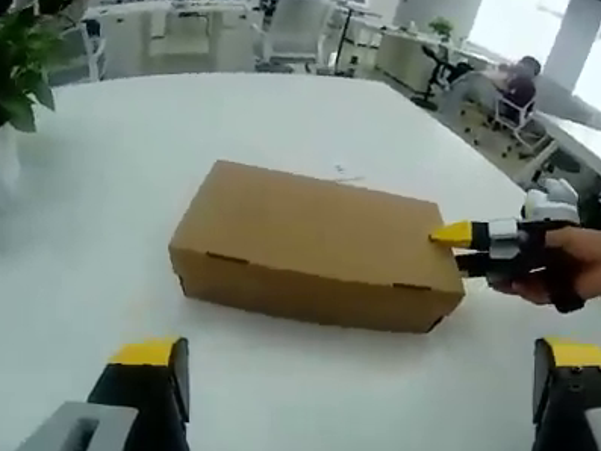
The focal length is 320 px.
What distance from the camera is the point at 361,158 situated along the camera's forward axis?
2.117 feet

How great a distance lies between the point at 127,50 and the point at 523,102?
3825 millimetres

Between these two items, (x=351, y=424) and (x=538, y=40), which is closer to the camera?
(x=351, y=424)

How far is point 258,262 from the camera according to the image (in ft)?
0.967

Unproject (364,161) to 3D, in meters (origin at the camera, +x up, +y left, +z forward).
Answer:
(0.132, -0.129, 0.639)

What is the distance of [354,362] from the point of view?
0.322 meters

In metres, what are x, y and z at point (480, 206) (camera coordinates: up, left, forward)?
(0.036, -0.368, 0.585)

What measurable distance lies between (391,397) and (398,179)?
0.431 meters

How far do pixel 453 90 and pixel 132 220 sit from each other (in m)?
3.516

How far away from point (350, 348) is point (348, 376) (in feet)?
0.111

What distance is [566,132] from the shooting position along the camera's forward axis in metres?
1.496

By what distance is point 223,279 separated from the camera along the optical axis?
12.44 inches

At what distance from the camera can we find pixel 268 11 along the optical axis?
2.468 m

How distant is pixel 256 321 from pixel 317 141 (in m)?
0.441

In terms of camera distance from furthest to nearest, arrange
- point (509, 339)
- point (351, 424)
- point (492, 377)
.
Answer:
point (509, 339), point (492, 377), point (351, 424)

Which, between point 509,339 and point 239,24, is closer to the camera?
point 509,339

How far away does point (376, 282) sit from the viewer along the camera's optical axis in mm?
295

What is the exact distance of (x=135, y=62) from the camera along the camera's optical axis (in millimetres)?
2458

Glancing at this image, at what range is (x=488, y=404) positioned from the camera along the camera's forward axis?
0.283m

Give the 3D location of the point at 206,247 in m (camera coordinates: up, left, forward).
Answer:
(-0.021, 0.090, 0.298)

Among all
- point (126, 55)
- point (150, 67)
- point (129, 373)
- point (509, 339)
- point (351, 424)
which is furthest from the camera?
point (150, 67)

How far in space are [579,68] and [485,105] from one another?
2.577m

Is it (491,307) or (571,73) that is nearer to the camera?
(491,307)
